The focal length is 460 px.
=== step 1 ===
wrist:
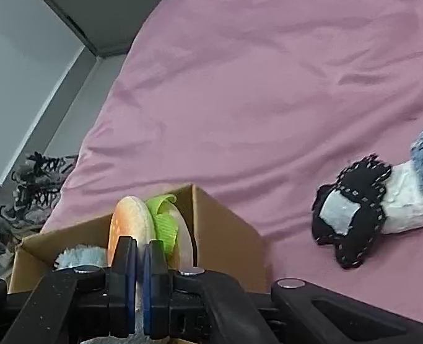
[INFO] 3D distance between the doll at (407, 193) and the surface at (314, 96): 0.139 metres
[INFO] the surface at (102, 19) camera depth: 1.457 metres
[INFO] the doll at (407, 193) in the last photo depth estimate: 0.253 metres
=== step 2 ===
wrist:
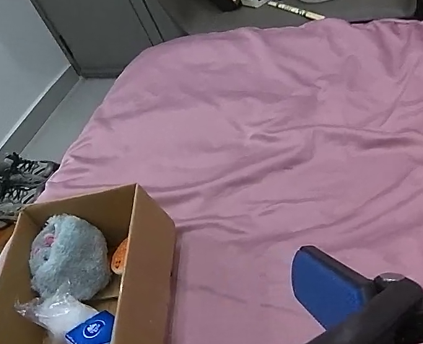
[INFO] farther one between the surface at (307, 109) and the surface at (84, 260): The surface at (307, 109)
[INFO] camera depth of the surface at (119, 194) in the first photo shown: 0.416 metres
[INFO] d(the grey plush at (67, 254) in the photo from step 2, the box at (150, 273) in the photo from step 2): 0.087 metres
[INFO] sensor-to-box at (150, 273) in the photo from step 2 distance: 0.400 metres
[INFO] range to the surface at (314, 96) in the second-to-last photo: 0.367 metres
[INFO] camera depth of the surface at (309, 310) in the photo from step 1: 0.084 metres
